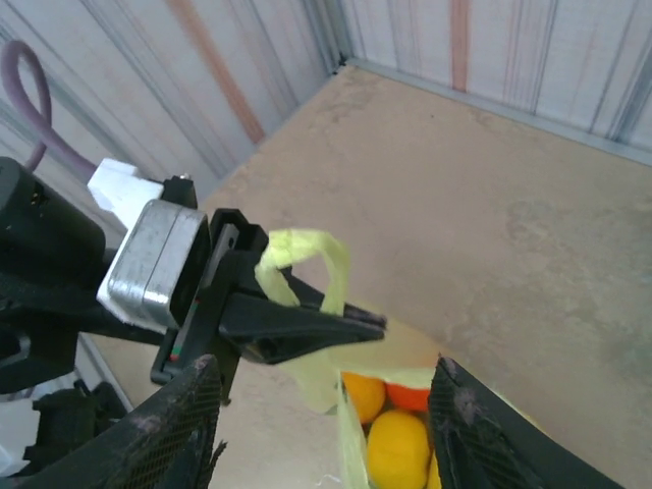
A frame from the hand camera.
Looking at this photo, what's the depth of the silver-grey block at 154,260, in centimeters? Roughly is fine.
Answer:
14 cm.
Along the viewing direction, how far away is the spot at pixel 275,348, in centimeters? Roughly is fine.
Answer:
23 cm.
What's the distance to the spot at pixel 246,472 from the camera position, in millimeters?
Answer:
483 mm.
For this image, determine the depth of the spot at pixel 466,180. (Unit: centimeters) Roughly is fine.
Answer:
60 cm.
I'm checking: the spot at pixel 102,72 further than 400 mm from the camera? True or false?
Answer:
True.
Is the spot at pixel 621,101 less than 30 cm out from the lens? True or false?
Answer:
False.
